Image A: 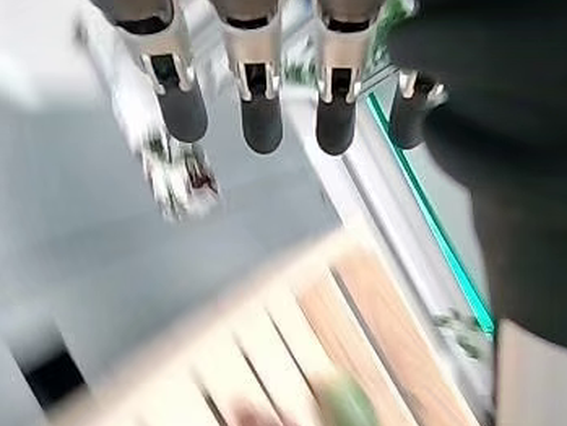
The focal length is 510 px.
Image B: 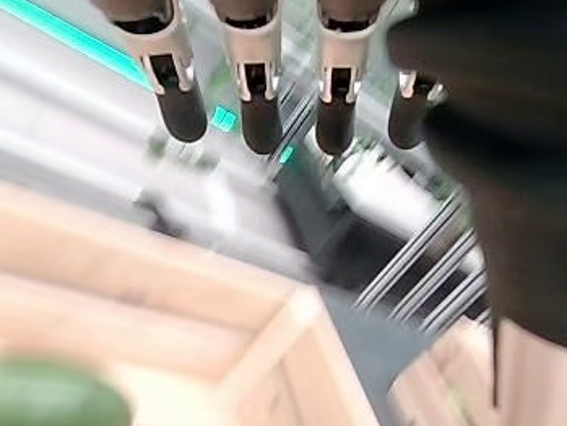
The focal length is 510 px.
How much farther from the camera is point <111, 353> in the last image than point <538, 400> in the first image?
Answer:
28.7 cm
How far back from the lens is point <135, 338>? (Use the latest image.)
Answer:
36.2 cm
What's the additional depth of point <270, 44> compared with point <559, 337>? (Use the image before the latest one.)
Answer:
9.7 cm
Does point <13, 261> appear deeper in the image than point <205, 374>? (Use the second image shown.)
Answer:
no
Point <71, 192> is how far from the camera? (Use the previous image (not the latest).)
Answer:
40.4 cm
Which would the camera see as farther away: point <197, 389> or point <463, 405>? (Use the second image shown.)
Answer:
point <463, 405>
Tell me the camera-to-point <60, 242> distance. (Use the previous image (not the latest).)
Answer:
37.6 cm
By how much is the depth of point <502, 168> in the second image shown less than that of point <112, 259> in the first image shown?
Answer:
33.7 cm
